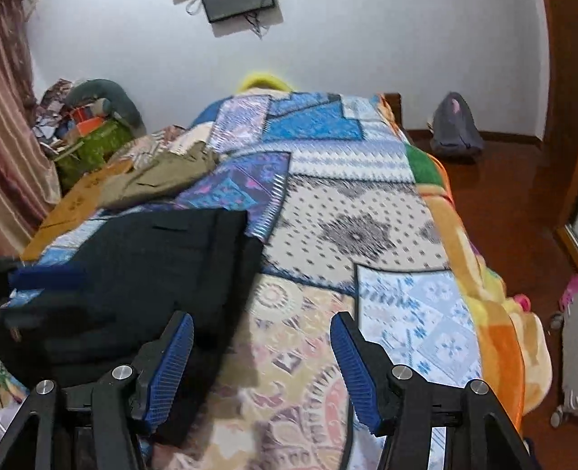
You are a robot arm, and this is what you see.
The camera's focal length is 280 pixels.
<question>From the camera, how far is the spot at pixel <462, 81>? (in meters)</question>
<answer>1.36 metres</answer>
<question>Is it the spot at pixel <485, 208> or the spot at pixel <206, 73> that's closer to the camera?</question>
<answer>the spot at pixel <485, 208></answer>
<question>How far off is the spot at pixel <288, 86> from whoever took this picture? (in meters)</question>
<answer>1.55 metres</answer>
